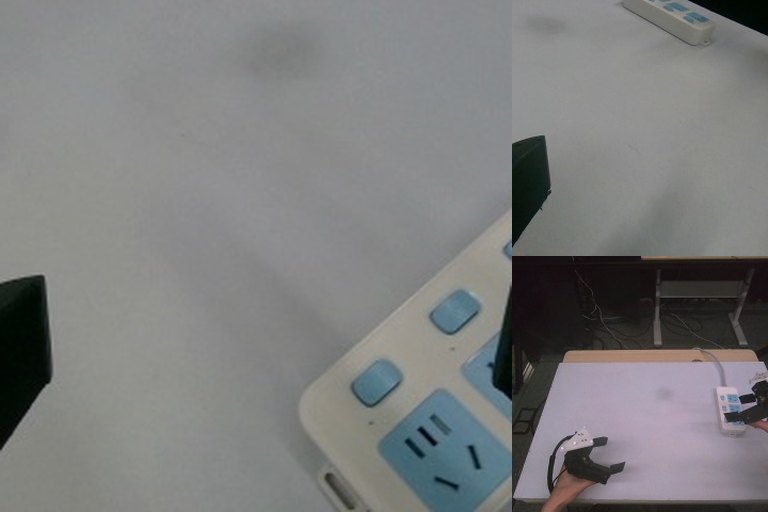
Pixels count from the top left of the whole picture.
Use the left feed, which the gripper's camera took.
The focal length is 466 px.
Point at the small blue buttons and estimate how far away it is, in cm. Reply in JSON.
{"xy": [455, 312], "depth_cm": 17.9}
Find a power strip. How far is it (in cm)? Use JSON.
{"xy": [481, 366], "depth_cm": 16.9}
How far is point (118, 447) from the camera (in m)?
0.215
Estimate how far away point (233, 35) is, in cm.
31.3
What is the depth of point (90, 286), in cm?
25.5
